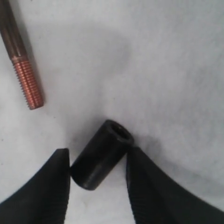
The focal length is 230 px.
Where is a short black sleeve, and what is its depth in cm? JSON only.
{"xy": [104, 148], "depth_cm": 11.2}
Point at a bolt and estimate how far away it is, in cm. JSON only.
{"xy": [25, 84], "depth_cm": 12.4}
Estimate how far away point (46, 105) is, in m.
0.134
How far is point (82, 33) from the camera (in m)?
0.121
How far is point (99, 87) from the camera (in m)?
0.124
